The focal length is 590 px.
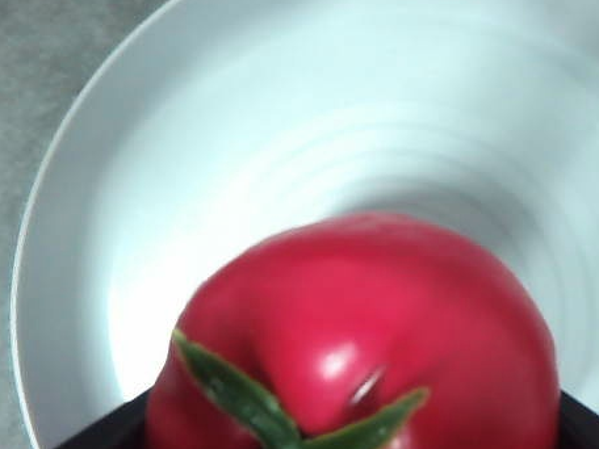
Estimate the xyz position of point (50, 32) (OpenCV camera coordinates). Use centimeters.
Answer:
(-6.5, -5.0, 16.3)

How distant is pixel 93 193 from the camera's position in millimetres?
151

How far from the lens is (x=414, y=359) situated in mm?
81

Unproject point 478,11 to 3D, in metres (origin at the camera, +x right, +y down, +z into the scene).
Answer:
(0.041, -0.049, 0.137)

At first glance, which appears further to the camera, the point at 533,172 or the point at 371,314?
the point at 533,172

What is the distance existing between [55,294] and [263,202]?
0.06 m

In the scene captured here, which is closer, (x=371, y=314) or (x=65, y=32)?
(x=371, y=314)

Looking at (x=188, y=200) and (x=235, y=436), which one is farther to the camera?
(x=188, y=200)

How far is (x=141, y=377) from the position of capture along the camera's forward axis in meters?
0.16

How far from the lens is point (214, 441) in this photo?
0.280 ft

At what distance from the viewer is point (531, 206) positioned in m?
0.14

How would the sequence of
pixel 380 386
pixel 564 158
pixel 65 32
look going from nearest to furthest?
pixel 380 386 → pixel 564 158 → pixel 65 32

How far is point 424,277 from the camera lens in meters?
0.09

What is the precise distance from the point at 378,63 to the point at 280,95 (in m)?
0.03

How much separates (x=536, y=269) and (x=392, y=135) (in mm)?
48

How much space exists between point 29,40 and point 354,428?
13.9cm

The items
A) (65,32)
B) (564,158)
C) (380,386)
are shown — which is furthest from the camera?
(65,32)

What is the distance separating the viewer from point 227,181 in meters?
0.15

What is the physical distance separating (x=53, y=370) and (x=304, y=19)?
10.6cm

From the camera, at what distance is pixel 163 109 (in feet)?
0.49

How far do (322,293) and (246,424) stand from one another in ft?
0.07

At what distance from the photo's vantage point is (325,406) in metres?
0.08

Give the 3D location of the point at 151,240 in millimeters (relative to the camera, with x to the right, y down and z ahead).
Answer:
(-38, 4, 155)
